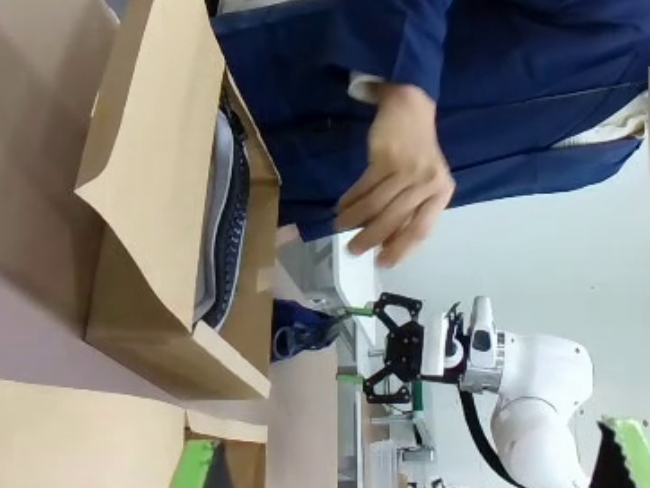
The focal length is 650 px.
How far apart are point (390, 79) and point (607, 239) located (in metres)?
3.388

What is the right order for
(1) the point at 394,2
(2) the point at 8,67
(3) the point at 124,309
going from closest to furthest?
(2) the point at 8,67 → (3) the point at 124,309 → (1) the point at 394,2

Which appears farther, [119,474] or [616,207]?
[616,207]

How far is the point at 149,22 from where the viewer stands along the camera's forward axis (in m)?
0.321

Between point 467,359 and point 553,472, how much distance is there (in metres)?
0.181

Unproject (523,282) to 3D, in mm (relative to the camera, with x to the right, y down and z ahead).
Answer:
(1243, 237, 3956)

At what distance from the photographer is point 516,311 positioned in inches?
156.44

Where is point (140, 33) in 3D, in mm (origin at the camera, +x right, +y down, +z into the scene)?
(-95, -107, 312)

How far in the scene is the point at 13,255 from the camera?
1.221 feet

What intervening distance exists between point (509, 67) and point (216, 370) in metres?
0.470

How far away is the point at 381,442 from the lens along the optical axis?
2332 millimetres

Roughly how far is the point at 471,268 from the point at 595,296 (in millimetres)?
847

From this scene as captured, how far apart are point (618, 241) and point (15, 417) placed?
3.745 m

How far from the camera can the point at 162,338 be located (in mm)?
428

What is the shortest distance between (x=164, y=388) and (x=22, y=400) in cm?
28.6

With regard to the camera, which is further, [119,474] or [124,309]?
[124,309]

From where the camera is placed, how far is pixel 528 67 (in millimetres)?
705

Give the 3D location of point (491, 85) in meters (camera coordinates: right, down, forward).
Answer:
(0.190, -0.186, 0.724)

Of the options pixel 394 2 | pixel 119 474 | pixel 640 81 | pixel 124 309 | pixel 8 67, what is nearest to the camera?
pixel 119 474

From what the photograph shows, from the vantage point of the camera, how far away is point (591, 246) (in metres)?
3.610

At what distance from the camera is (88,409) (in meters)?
0.306

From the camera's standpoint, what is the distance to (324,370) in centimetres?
116.8

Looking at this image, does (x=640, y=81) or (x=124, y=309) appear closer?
(x=124, y=309)
